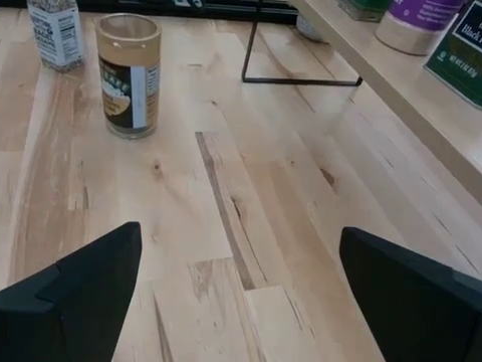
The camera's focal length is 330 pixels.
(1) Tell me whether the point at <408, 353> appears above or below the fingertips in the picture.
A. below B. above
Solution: A
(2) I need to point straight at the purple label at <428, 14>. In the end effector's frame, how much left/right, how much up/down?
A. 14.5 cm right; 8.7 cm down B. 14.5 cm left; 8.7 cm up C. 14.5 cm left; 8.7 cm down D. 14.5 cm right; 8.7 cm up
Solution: D
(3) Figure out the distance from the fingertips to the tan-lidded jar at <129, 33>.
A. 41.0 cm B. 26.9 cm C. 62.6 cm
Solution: B
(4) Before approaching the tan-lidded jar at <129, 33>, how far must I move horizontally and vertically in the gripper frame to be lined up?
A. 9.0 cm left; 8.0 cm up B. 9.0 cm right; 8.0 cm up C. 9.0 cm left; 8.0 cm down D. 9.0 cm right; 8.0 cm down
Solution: A
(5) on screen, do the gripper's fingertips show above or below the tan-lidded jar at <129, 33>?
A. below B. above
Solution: A
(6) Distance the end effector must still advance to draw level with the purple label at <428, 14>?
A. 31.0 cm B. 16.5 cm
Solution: B
